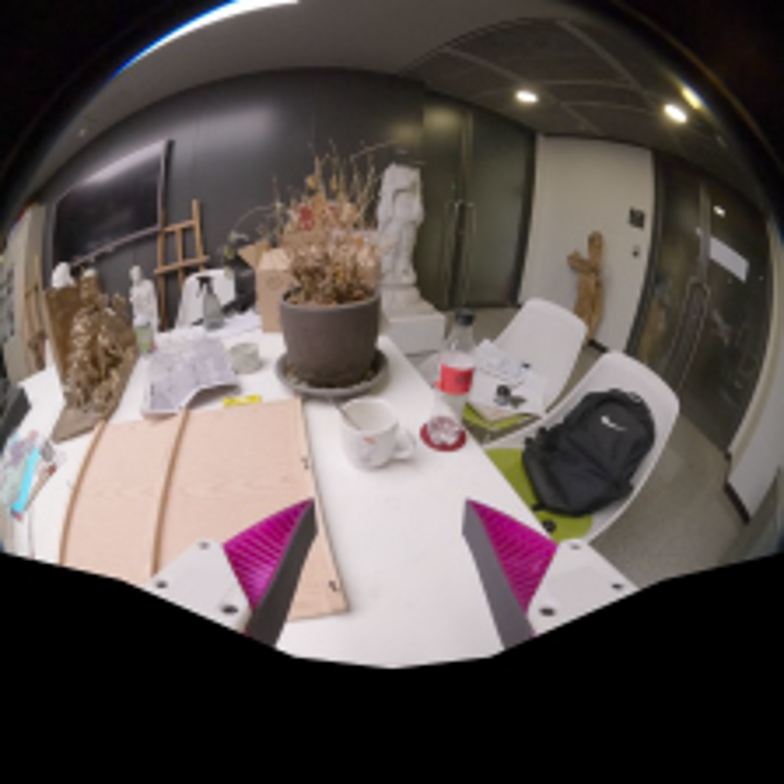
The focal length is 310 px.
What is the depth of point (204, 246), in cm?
191.6
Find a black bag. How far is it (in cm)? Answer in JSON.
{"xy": [589, 453], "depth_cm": 73.0}
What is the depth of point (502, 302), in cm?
377.4
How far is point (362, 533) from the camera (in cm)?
38.9
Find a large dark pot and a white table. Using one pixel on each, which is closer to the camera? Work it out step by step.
Large dark pot: at (330, 337), depth ≈ 57.8 cm
White table: at (404, 526), depth ≈ 40.2 cm
Comparison: 40.2 < 57.8
Answer: white table
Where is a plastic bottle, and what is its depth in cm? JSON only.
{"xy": [456, 372], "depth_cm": 45.4}
